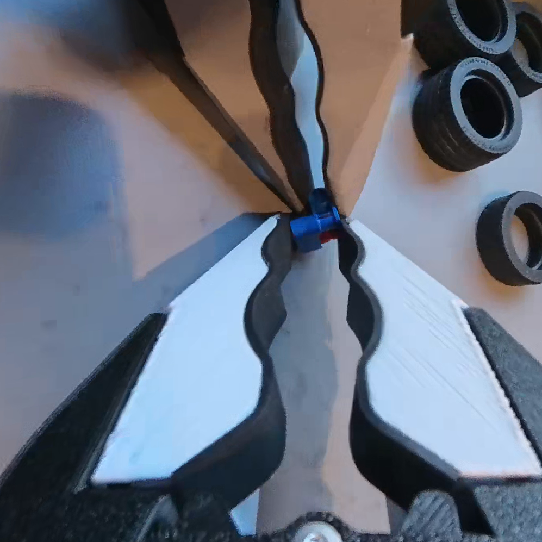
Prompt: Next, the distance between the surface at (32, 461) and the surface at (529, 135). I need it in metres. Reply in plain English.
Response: Straight line: 0.240 meters.

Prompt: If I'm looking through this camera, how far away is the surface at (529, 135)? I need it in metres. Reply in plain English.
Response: I'd estimate 0.209 meters.

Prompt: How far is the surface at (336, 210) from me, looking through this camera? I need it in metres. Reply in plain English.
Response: About 0.144 meters from the camera.

